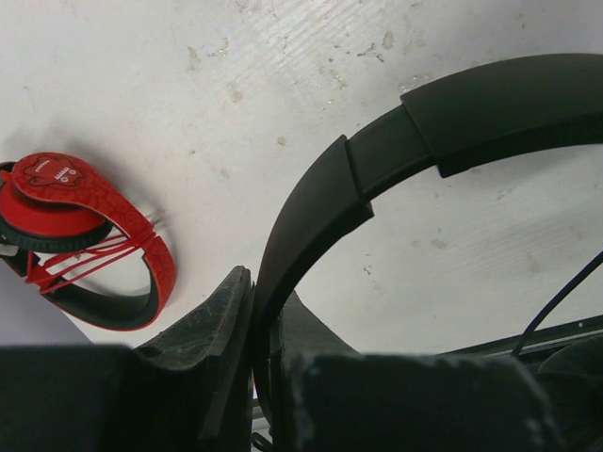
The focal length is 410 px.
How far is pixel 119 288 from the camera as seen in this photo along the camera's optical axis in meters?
0.43

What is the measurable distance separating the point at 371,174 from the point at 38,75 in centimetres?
36.2

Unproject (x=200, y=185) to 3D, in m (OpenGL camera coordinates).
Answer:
(-0.087, 0.034, -0.345)

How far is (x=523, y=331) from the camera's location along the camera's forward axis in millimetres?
347

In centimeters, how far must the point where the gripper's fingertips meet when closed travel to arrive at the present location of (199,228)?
23.4

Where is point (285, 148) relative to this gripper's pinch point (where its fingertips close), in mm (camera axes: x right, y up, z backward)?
(2, 78, -163)

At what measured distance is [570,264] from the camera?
0.31 m

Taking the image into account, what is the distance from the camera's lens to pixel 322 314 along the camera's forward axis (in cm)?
38.6

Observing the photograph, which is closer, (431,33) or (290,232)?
(290,232)

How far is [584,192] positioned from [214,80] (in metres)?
0.27

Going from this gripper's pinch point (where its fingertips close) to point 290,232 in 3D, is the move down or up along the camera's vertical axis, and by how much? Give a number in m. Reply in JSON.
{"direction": "up", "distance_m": 0.017}

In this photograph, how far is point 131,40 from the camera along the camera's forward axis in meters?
0.30

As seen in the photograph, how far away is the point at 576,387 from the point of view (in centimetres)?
16.0

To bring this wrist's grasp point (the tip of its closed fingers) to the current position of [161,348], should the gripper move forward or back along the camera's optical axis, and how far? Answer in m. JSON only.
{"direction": "back", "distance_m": 0.075}

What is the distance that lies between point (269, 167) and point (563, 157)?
0.660 ft

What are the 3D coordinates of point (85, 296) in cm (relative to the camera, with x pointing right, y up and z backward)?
(-23.5, -7.6, -42.5)

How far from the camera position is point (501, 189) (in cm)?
29.3

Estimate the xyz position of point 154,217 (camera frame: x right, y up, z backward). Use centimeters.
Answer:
(-13.7, 0.8, -37.3)

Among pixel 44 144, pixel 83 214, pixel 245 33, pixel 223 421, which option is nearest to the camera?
pixel 223 421

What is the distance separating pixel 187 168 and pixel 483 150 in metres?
0.30

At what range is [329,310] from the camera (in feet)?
1.25

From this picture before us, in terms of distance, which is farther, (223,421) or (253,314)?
(253,314)

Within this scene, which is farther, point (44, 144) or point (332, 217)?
point (44, 144)

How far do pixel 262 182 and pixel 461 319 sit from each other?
20.5 cm

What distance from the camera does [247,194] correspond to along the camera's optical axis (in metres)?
0.34

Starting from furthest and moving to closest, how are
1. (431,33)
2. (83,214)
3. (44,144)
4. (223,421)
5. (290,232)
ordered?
(44,144)
(83,214)
(431,33)
(290,232)
(223,421)

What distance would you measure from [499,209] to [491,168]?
0.03m
